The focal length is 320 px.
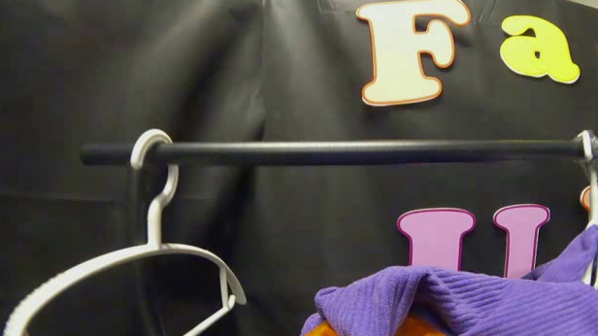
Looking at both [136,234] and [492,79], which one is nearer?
[136,234]

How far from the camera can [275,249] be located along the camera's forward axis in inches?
21.65

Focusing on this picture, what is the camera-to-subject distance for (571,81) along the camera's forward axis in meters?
0.498

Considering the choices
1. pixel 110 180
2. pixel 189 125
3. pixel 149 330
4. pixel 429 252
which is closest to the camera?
pixel 149 330

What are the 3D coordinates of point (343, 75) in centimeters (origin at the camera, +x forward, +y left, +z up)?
(64.3, -9.0, 22.9)

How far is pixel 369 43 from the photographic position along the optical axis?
643 mm

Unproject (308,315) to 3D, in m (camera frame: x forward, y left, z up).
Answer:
(0.519, -0.002, -0.308)

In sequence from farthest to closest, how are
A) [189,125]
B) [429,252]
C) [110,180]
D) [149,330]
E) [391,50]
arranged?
[391,50] → [429,252] → [189,125] → [110,180] → [149,330]

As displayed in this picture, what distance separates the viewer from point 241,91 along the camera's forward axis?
56.8 centimetres

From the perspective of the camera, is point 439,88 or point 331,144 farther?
point 439,88

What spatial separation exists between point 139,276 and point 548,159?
0.321m

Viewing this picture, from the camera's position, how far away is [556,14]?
0.543m

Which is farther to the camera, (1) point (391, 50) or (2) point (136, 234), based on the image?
(1) point (391, 50)

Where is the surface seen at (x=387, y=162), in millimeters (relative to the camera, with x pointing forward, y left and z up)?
(191, -56, 4)

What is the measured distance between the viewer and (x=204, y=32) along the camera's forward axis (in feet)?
1.579

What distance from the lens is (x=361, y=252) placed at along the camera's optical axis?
1.811 feet

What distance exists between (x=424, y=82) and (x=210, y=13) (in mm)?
460

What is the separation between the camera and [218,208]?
1.621ft

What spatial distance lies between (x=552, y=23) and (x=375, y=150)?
0.827m

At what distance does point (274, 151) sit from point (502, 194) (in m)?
0.518

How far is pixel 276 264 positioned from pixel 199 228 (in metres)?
0.168

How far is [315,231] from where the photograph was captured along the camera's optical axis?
565mm

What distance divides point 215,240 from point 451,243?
42.7cm
